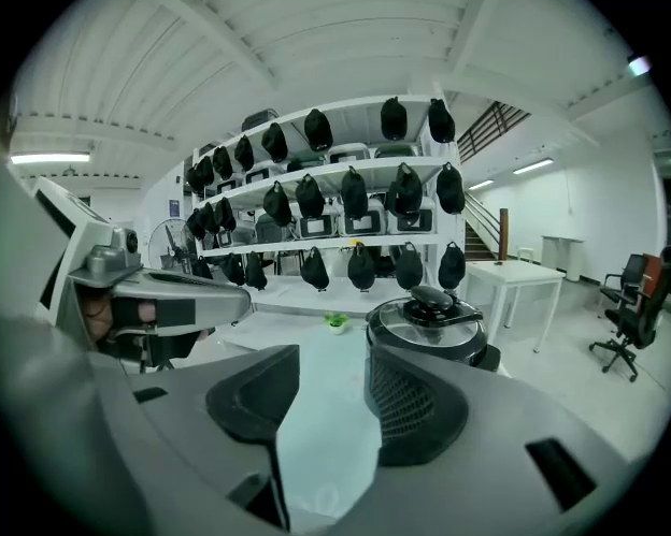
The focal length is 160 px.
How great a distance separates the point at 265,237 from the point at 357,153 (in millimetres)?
903

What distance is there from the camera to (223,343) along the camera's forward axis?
141.1cm

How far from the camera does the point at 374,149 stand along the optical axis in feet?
4.013

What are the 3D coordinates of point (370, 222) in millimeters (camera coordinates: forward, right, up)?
(1029, 229, 296)

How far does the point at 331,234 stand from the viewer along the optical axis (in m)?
1.111

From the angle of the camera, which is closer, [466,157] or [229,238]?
[229,238]

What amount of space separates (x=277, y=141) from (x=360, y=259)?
2.811 feet

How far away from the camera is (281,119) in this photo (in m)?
0.806

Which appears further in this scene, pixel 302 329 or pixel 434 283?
pixel 302 329

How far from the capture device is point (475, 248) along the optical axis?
3528mm

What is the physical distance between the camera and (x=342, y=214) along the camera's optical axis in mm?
1061

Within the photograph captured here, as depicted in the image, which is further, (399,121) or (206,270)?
(206,270)

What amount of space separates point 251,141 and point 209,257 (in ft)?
3.366

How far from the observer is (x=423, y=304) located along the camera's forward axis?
0.294m

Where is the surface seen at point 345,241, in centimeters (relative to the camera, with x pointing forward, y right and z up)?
(89.9, 5.7, 15.1)

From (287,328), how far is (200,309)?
1.632 metres

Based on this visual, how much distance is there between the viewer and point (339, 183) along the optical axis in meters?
1.057

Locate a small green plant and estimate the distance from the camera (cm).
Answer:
[337,321], 63.3 cm
